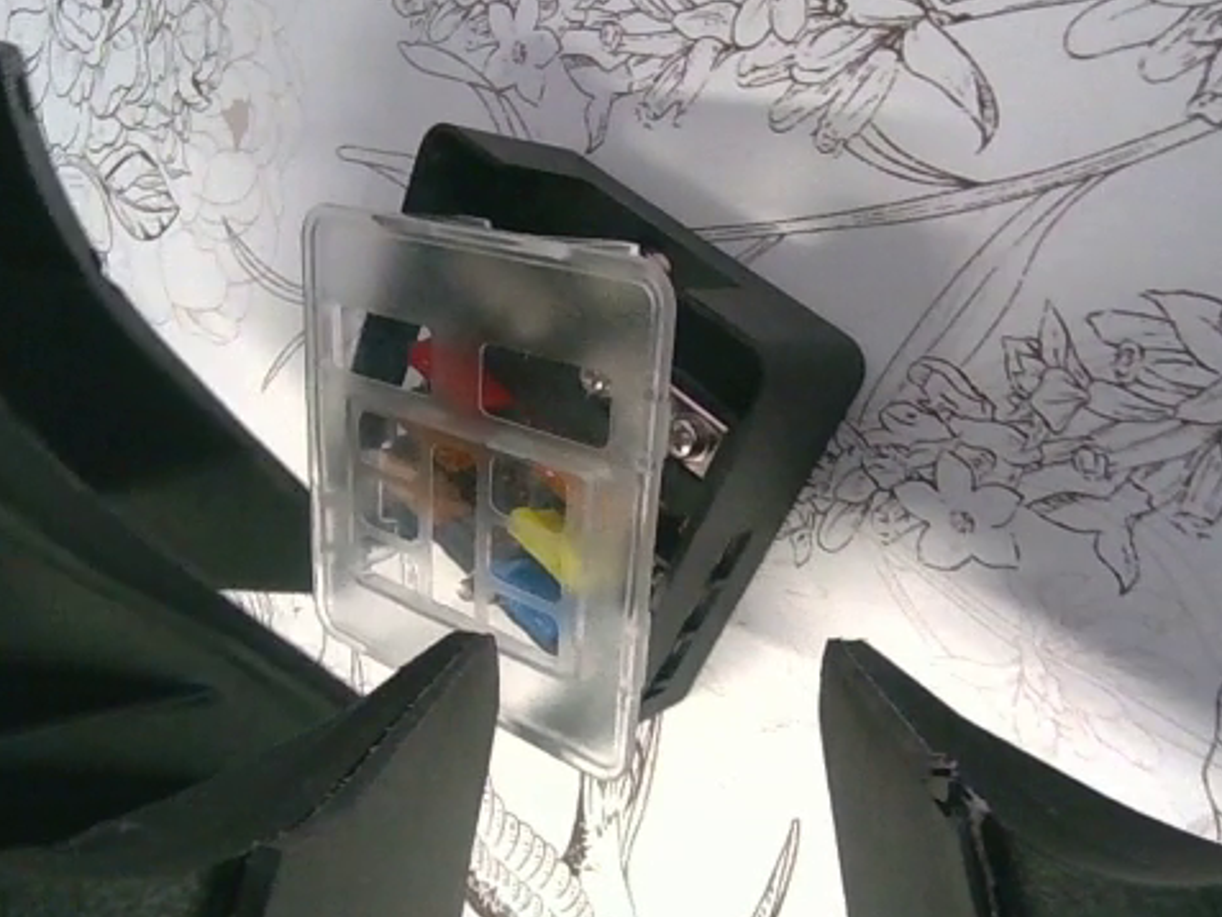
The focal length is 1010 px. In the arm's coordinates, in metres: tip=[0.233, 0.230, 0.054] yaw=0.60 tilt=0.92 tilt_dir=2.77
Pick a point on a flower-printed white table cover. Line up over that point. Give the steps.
Flower-printed white table cover: pixel (1128, 185)
Where the gripper would land: (801, 600)
Offset right in the image: about 0.054 m
Offset up in the image: about 0.068 m
Image right, in the arm's axes = (cos(yaw), sin(yaw)) = (cos(0.60), sin(0.60)) = (0.825, 0.565)
Image up, in the arm's axes = (-sin(yaw), cos(yaw)) = (-0.565, 0.825)
Move = offset right * image right + offset up * image up = 0.054 * (0.825, 0.565) + 0.068 * (-0.565, 0.825) = (0.006, 0.087) m
Target = tip + move = (0.233, 0.230) + (0.006, 0.087) = (0.239, 0.317) m
Length of the move = sqrt(0.006^2 + 0.087^2) = 0.087 m
Already lined up (within 0.02 m)? 0.087 >= 0.02, so no
